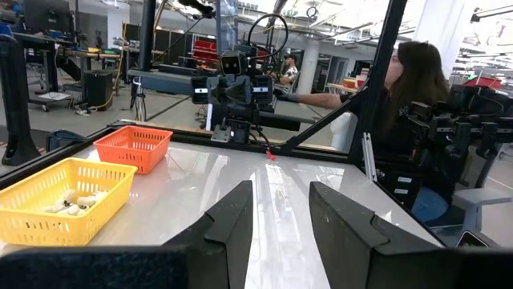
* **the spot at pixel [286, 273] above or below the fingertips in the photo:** below
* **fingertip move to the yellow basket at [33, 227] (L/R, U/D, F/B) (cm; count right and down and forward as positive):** [-26, 13, 14]
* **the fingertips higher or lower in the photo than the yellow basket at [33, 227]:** higher
